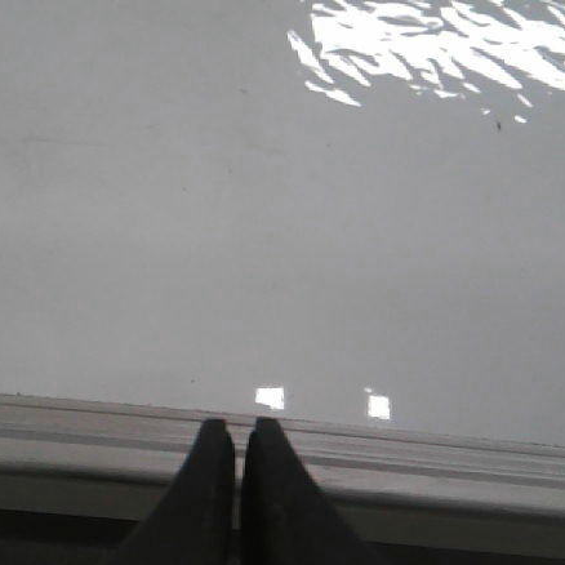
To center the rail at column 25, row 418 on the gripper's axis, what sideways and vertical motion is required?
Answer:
left: 58 millimeters, then down: 24 millimeters
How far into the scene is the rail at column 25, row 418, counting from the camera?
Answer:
174 millimeters
